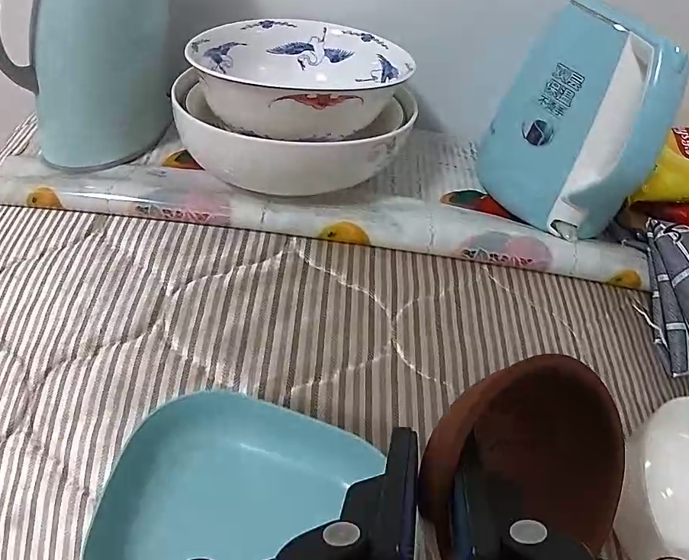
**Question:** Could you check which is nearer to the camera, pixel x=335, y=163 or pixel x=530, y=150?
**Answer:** pixel x=335, y=163

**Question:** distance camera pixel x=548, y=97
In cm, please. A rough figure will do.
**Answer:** 33 cm

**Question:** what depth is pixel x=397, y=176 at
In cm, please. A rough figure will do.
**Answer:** 42 cm

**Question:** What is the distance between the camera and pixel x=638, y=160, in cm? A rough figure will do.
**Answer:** 26 cm

